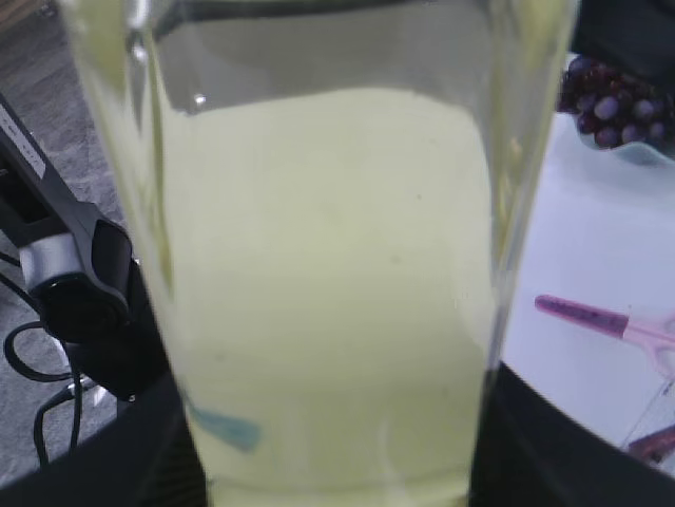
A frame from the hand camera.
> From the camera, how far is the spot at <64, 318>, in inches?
16.1 inches
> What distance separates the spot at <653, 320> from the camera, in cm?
39.4 centimeters
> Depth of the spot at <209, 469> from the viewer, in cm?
9.1 centimeters
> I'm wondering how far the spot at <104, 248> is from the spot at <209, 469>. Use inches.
15.3 inches
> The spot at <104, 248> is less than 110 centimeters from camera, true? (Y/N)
Y
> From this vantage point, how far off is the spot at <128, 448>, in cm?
7.3 centimeters
